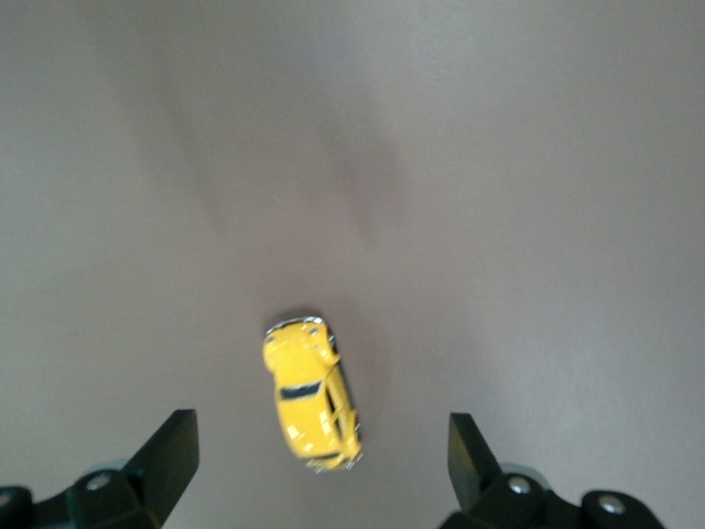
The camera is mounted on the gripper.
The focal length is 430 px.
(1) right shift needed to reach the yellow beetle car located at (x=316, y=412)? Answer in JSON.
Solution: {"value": false}
